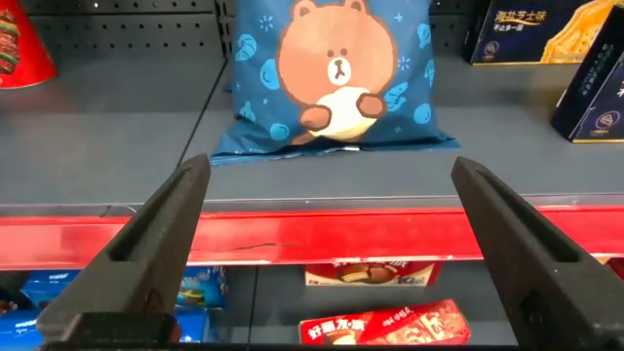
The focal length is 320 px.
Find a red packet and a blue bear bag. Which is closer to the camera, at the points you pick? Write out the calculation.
Red packet: pixel (430, 323), depth: about 49.8 cm
Blue bear bag: pixel (334, 72), depth: about 24.2 cm
Compare the depths: 24.2 < 49.8
Closer: blue bear bag
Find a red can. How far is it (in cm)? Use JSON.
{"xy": [26, 66], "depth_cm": 38.8}
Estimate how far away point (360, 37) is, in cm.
24.1
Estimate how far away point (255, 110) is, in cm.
25.0
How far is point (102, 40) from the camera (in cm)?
45.0
